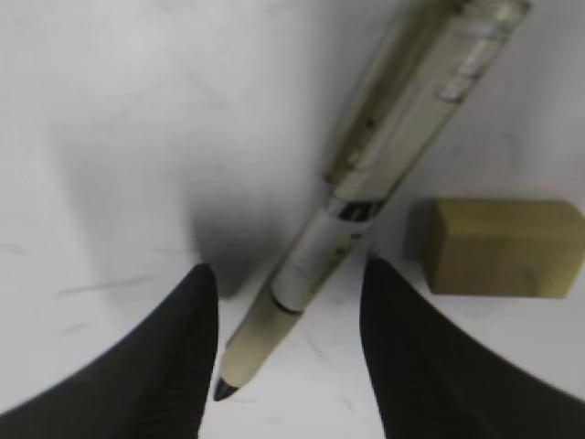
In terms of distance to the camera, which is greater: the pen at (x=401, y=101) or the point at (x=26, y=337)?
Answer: The point at (x=26, y=337).
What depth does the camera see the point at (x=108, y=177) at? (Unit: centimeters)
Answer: 10.5cm.
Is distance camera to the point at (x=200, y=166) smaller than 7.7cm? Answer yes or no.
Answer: No.
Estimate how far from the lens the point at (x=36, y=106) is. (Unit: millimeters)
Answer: 94mm.
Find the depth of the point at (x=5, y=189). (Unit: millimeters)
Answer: 107mm.
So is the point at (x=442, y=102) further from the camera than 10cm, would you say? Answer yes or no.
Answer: No.
